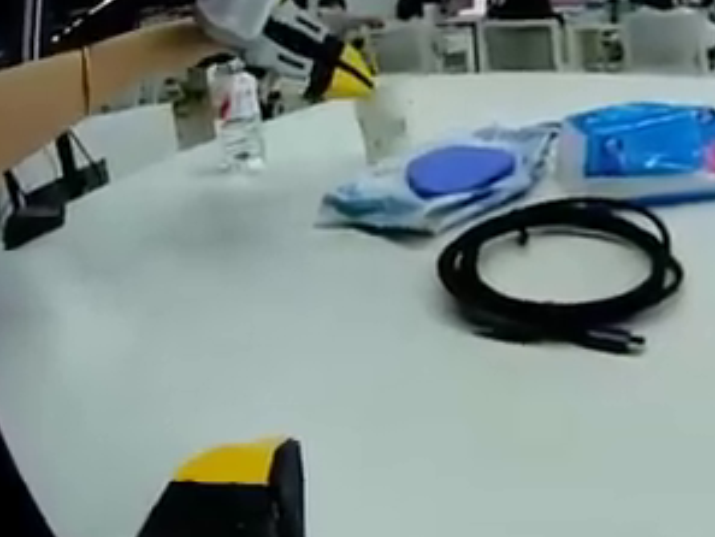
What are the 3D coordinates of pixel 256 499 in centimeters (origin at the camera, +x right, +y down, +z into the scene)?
(-2.2, 4.3, 9.0)

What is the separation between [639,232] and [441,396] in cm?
16.3

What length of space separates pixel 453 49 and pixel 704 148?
10.770ft

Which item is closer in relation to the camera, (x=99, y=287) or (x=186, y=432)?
(x=186, y=432)

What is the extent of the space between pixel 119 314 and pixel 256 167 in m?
0.33

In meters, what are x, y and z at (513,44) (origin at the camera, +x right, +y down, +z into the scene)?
(0.819, -1.252, 2.540)

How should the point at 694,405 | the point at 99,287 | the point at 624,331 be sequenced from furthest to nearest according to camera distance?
1. the point at 99,287
2. the point at 624,331
3. the point at 694,405

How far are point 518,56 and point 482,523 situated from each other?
2846 millimetres

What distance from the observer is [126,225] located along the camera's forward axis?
52.7 cm

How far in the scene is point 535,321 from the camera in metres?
0.22

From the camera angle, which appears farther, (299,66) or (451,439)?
(299,66)

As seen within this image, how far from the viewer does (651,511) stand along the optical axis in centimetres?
12.6

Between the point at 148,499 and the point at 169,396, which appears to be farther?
the point at 169,396

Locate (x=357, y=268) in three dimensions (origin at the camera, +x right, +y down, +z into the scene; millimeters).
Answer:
(0, 0, 326)

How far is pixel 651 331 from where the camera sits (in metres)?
0.20

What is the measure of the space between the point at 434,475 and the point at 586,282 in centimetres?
14.5

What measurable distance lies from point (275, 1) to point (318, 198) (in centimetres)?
18.1

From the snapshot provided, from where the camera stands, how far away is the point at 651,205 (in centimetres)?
32.0

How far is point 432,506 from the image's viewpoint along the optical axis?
15.6 centimetres

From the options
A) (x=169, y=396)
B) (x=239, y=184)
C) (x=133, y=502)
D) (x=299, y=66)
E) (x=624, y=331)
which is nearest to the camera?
(x=133, y=502)

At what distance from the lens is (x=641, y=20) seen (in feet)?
6.99

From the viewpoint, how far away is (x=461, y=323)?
247mm

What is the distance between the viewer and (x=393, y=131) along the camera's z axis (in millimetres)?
506
